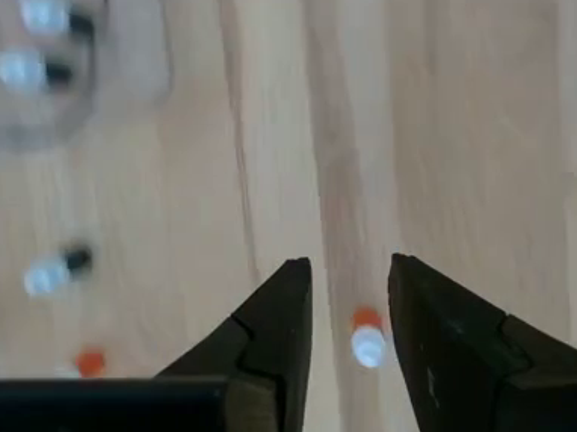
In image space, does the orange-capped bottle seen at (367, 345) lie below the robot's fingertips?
yes
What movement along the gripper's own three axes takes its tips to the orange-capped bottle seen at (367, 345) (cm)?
2.7 cm to the right / 12.1 cm down / 12.7 cm forward
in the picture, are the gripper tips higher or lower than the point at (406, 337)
higher
